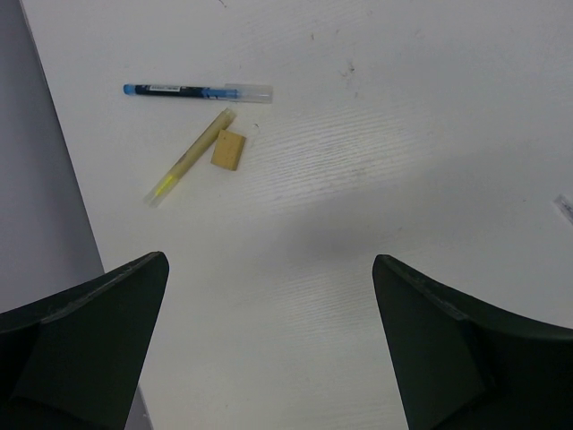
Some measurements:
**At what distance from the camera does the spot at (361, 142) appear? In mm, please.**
304

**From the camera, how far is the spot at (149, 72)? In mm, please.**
329

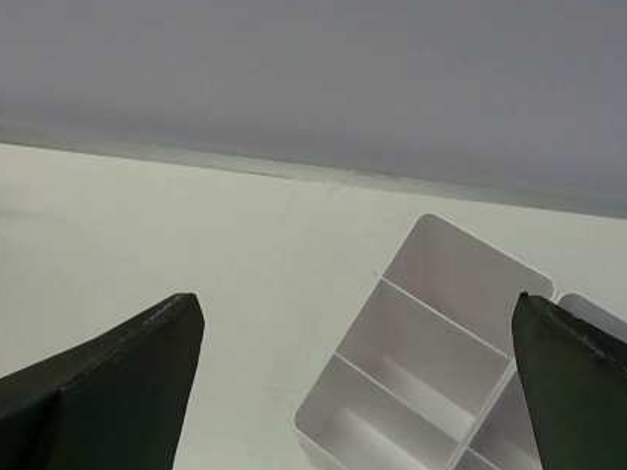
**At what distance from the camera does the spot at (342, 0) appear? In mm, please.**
432

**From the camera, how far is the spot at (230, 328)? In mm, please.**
488

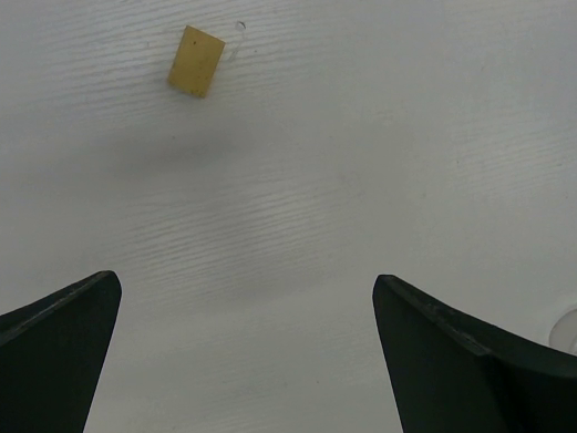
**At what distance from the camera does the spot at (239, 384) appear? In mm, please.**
309

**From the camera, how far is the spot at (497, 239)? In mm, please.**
320

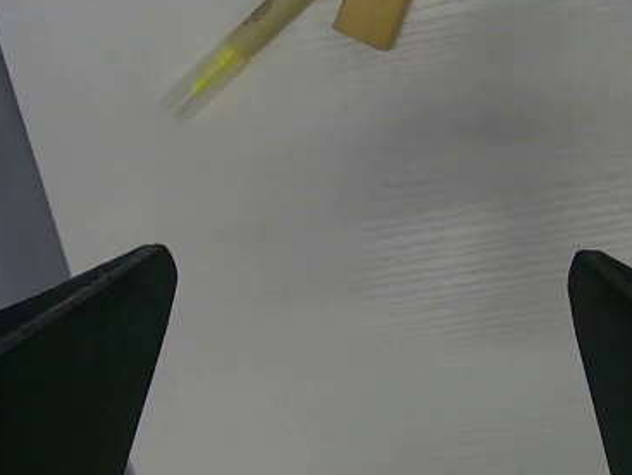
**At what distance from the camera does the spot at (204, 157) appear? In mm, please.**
288

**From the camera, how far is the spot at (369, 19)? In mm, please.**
241

